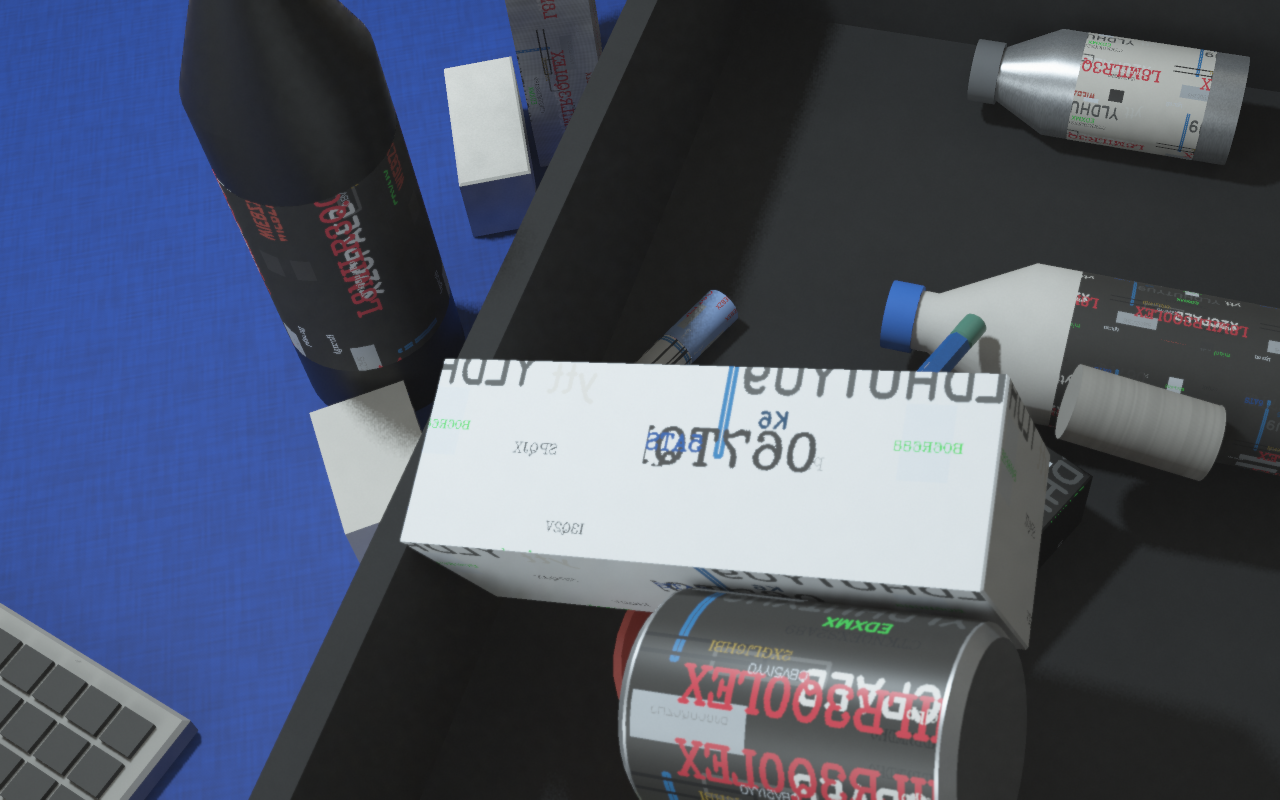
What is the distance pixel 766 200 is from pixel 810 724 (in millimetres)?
379

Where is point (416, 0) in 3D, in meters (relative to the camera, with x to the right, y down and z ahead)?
(-0.126, -0.225, 0.904)

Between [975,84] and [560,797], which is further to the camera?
[975,84]

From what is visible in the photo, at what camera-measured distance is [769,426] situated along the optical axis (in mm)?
517

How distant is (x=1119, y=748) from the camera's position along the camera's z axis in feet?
2.033

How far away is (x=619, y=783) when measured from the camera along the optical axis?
0.631 meters

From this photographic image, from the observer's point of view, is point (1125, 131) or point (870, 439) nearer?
point (870, 439)

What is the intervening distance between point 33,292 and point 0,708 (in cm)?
23.8

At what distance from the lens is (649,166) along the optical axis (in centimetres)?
75.4

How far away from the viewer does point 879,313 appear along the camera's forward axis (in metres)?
0.747

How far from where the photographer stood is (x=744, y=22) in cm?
86.5

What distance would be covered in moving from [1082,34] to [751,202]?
176 mm

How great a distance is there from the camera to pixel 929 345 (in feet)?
2.268

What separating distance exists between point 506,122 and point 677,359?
0.157 m

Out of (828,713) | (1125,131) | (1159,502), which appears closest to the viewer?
(828,713)

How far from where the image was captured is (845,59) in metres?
0.842

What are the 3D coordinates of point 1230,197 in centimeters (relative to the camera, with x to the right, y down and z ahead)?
(28.1, -9.6, 76.6)

